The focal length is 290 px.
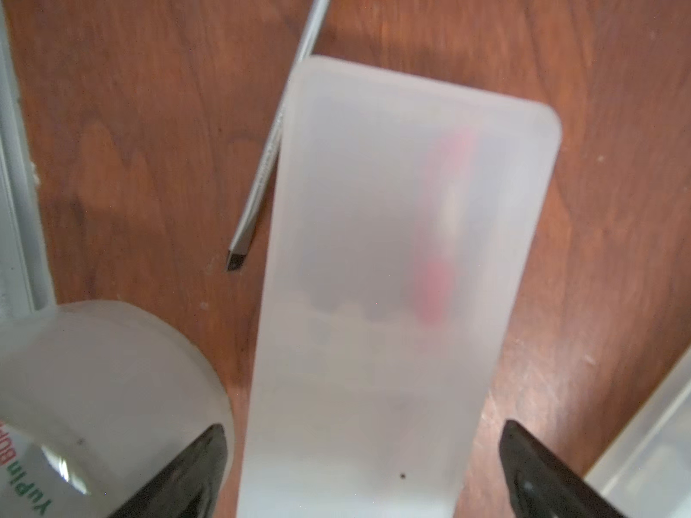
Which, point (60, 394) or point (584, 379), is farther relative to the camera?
point (584, 379)

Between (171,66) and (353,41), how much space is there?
0.061 meters

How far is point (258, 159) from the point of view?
0.337ft

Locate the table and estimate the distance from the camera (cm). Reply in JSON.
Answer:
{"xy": [137, 157], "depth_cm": 10.8}

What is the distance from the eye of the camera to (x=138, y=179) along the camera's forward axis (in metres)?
0.109

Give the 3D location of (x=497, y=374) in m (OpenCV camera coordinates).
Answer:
(0.057, 0.040, 0.103)

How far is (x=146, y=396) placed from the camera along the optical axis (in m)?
0.090

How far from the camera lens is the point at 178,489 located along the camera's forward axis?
0.233ft

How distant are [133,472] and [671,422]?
0.169 meters

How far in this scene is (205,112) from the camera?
10.3 centimetres

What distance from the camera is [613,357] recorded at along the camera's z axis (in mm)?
97

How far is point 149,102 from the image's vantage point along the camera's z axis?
105mm

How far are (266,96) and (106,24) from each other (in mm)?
56

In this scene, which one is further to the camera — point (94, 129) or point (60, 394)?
point (94, 129)

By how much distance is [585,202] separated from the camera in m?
0.092

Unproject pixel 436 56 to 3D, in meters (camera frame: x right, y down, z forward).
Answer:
(0.029, -0.060, 0.091)

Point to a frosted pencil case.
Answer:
(406, 223)

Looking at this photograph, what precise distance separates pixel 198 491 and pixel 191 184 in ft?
0.290
